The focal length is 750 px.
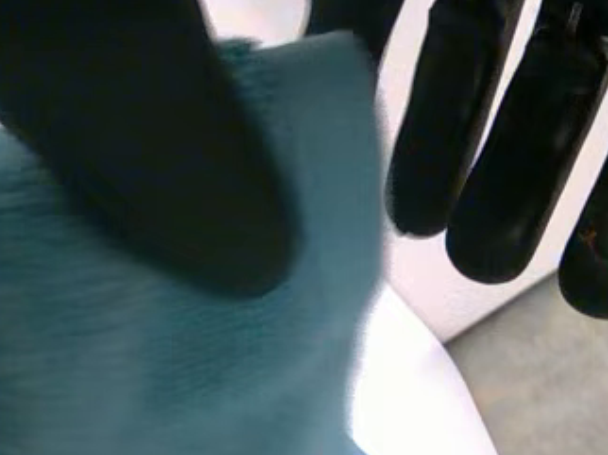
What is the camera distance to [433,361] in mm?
676

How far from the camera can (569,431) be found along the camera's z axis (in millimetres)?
623

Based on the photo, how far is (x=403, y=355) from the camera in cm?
59.5

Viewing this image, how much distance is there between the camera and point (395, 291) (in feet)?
2.364

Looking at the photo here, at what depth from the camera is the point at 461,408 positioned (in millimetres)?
649

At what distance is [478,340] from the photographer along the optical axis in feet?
2.492

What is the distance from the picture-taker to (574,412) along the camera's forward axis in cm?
63.1

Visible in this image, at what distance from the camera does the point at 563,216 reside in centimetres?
71.3

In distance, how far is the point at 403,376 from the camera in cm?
55.8
